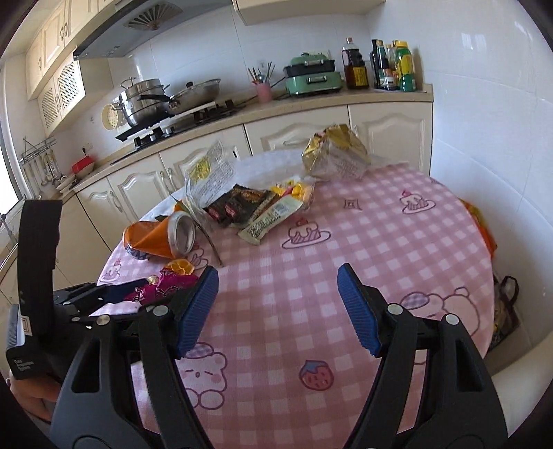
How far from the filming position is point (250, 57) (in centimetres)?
103.4

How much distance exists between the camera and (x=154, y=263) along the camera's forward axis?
0.257 m

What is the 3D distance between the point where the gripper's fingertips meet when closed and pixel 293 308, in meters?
0.060

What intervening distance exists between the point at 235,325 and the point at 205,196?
0.231 metres

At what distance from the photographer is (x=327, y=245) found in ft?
0.724

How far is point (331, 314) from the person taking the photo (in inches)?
6.08

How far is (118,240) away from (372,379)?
1535mm

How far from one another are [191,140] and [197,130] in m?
0.052

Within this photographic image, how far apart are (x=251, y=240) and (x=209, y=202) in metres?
0.138

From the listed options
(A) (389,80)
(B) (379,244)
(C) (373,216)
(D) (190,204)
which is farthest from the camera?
(A) (389,80)

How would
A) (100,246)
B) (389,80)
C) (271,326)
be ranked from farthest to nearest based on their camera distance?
(100,246)
(389,80)
(271,326)

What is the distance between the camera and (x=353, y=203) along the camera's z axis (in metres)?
0.272

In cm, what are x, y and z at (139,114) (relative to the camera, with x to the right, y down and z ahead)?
(-76.9, -55.1, 91.3)

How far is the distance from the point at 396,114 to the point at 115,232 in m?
1.682

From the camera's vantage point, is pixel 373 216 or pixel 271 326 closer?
pixel 271 326

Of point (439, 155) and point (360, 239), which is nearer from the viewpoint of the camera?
point (360, 239)

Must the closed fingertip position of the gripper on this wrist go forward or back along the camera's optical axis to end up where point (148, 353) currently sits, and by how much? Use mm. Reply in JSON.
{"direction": "back", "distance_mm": 83}

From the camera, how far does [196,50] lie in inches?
39.03

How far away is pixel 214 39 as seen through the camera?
95.7 cm

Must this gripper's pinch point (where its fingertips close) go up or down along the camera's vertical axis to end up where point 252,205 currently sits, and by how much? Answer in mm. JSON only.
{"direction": "up", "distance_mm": 48}

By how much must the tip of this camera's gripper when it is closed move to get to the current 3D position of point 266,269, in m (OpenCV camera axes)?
(-0.012, 0.021, 0.083)

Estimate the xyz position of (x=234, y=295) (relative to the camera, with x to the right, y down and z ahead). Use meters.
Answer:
(-0.041, 0.079, 0.192)

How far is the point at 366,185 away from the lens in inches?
11.79

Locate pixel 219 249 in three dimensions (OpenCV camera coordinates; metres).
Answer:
(-0.072, 0.044, 0.256)

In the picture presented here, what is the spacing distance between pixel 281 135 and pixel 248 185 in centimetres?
48.0

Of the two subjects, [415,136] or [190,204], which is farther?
[415,136]

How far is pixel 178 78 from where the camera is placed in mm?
1087
